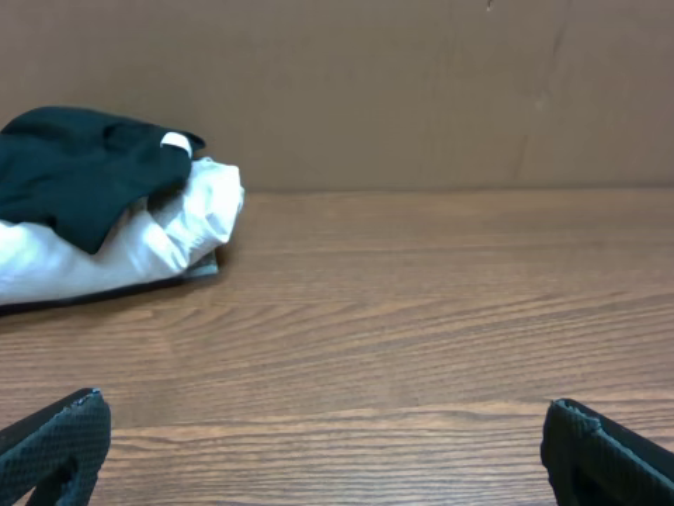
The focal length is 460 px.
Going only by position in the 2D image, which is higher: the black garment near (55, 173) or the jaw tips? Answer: the black garment near (55, 173)
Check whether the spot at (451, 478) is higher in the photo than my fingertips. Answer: no
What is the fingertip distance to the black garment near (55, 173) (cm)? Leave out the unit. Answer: 37.4
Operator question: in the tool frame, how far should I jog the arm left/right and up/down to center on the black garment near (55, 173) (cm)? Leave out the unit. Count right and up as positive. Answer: (-22.8, -3.3)
